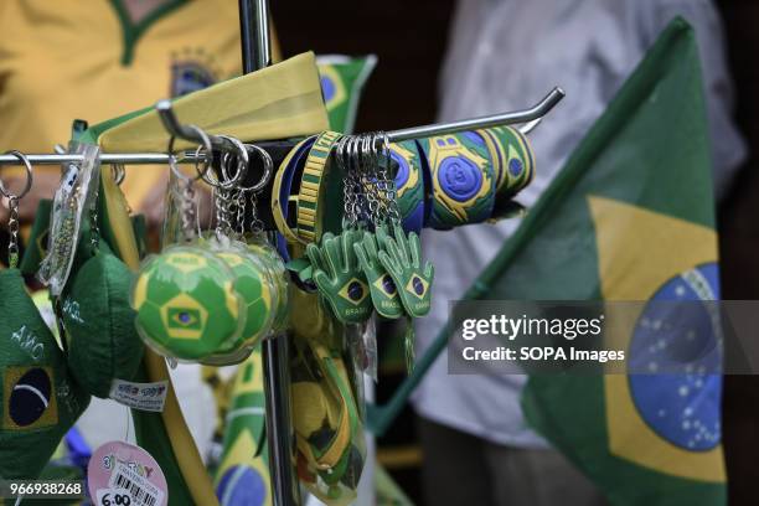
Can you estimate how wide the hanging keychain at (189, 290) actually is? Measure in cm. 4.9
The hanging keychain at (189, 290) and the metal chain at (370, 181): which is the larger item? hanging keychain
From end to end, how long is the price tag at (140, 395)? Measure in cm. 3.0
